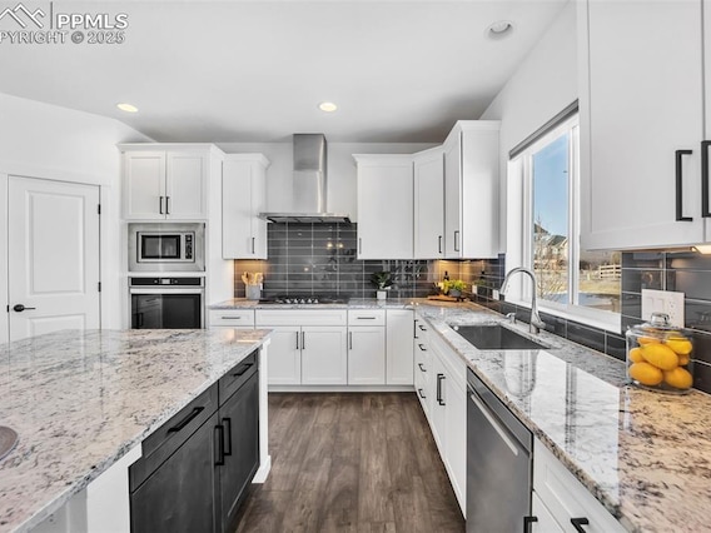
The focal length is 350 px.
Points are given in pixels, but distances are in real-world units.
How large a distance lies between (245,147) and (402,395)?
10.5ft

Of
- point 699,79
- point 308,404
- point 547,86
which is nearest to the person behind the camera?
point 699,79

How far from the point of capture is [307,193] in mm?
3709

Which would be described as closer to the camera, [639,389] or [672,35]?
[672,35]

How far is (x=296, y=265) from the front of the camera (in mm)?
3989

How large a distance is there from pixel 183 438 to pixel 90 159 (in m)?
3.15

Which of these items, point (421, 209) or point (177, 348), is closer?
point (177, 348)

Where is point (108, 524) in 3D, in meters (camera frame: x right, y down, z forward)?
(-0.56, 0.58, 0.81)

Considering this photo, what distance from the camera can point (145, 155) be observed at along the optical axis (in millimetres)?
3432

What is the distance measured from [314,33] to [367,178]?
166 centimetres

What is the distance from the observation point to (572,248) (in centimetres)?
195

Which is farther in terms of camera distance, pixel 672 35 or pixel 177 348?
pixel 177 348

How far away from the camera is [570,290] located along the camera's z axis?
1.95 metres

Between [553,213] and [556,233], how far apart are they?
133 millimetres

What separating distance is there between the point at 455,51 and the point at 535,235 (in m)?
1.34

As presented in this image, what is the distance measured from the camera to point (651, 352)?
1.04 metres

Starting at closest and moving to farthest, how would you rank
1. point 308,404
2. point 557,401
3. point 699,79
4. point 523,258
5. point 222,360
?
point 699,79 → point 557,401 → point 222,360 → point 523,258 → point 308,404

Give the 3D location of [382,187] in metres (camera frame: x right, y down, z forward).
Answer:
(0.29, -0.82, 3.55)

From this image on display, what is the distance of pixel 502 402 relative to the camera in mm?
1110

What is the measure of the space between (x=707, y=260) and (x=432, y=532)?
1636 millimetres

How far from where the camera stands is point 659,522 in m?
0.53

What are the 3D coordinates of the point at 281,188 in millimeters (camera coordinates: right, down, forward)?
(-833, -889, 3980)

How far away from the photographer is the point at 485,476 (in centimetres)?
127
